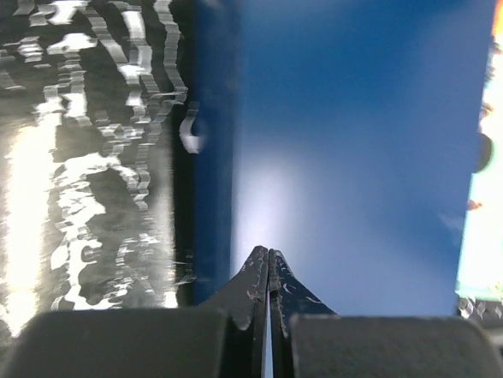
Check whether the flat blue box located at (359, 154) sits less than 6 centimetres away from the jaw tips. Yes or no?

No

